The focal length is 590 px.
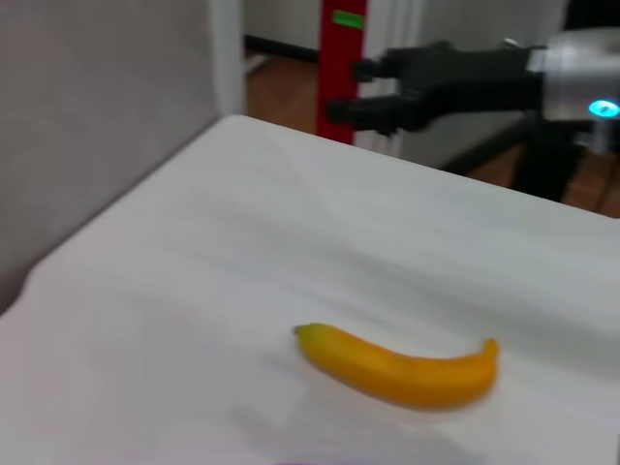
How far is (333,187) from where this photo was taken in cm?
74.7

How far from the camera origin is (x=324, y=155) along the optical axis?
0.803 meters

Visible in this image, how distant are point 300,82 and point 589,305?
5.905 ft

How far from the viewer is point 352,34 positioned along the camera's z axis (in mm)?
1453

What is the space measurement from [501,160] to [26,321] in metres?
1.673

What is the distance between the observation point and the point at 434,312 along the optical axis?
1.939 feet

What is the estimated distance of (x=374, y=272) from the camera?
633mm

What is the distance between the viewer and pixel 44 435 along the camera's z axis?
489 mm

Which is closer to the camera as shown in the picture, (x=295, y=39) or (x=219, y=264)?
(x=219, y=264)

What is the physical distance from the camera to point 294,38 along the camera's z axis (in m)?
2.339

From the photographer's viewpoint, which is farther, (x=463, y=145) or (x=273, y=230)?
(x=463, y=145)

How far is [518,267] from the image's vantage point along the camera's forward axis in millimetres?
639

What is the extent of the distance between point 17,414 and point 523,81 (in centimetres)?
47.1

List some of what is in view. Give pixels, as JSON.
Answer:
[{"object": "red post", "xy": [341, 68]}]

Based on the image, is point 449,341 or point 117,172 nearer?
point 449,341

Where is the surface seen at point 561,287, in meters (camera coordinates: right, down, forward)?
(0.268, 0.054, 0.620)

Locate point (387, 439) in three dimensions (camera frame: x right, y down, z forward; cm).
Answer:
(6.8, 16.7, 48.4)

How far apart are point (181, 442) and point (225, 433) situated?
3.5cm
